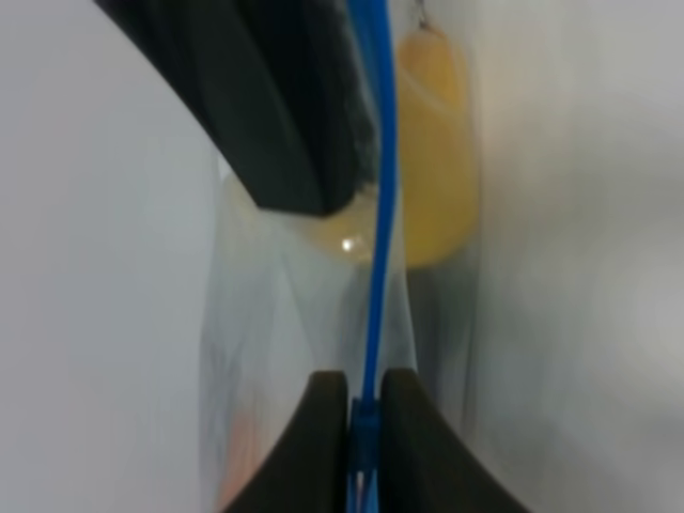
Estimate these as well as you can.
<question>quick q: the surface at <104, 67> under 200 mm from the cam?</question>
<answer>no</answer>
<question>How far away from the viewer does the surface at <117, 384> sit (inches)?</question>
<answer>approx. 11 in</answer>
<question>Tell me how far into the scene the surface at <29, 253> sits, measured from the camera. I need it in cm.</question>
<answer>approx. 27 cm</answer>
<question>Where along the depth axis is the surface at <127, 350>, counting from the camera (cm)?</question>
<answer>approx. 27 cm</answer>
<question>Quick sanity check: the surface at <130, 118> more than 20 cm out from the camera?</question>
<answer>yes</answer>
